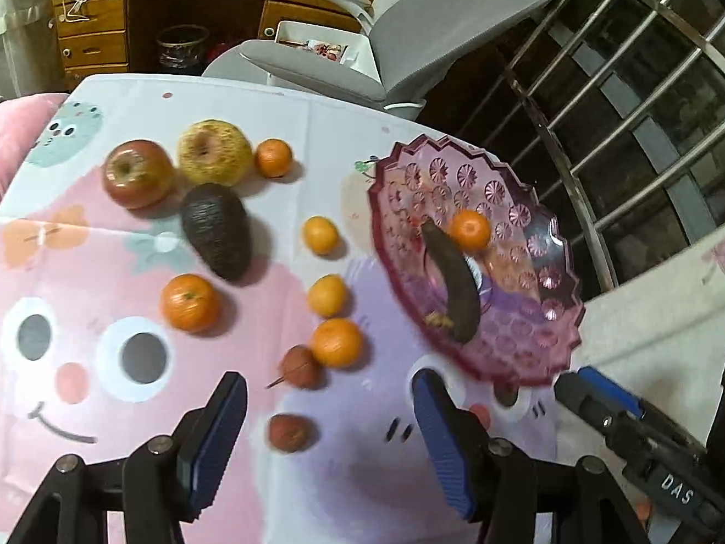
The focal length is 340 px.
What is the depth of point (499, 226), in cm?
36.7
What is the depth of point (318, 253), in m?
0.299
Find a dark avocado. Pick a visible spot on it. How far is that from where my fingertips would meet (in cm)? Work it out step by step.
Where the fingertips would meet: pixel (325, 382), depth ~ 13.1 cm
Dark avocado: pixel (213, 213), depth ~ 24.0 cm
Ahead = object depth - fingertip depth = 24.0 - 13.1 = 10.9 cm
Right of the fingertips ~ -8.4 cm
Down from the fingertips ~ -9.6 cm
Total distance = sqrt(ahead**2 + right**2 + down**2) = sqrt(10.9**2 + (-8.4)**2 + (-9.6)**2) = 16.8 cm
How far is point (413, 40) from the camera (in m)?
0.516
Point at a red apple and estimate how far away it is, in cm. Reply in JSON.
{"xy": [137, 170], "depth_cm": 23.6}
